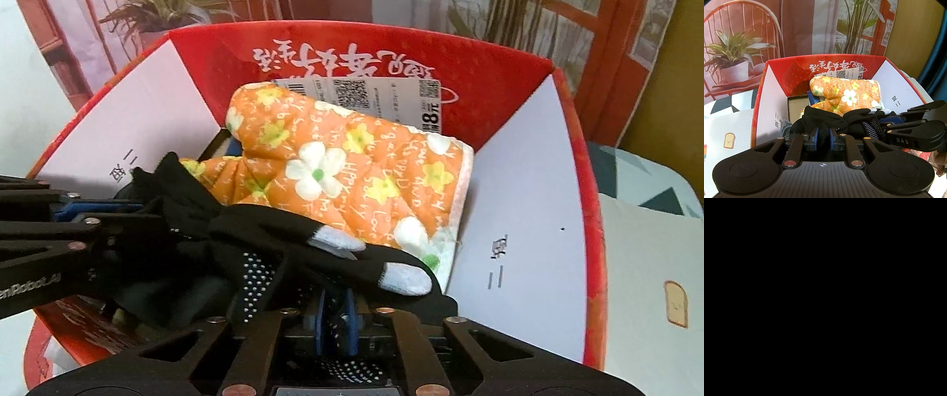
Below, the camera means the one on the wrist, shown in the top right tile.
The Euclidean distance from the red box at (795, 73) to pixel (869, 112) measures 0.160 m.
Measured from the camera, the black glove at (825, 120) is 0.150 m away.
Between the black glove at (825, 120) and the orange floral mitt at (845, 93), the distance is 0.085 m.
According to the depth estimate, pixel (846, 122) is 0.155 m from the camera.
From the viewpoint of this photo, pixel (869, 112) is 0.168 m away.
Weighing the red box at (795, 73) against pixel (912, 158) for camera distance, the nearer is pixel (912, 158).
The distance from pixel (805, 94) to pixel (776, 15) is 0.260 m.
